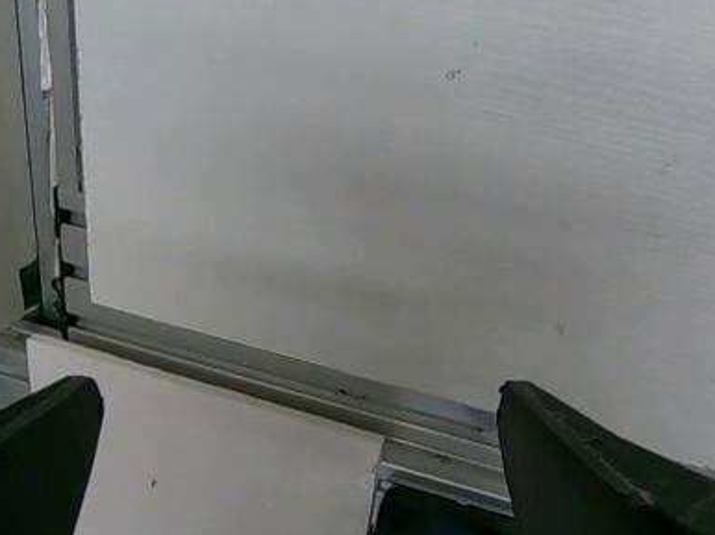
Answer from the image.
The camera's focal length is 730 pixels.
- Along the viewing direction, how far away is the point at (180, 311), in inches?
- About 13.2 in from the camera.
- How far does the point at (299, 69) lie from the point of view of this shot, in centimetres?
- 27.4 cm or so.
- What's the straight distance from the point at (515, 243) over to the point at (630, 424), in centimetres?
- roughly 8.9 cm
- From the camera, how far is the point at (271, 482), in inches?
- I'd estimate 13.9 in.
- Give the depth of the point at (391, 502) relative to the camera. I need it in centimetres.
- Estimated at 33.5 cm.
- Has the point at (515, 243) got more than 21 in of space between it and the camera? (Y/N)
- N
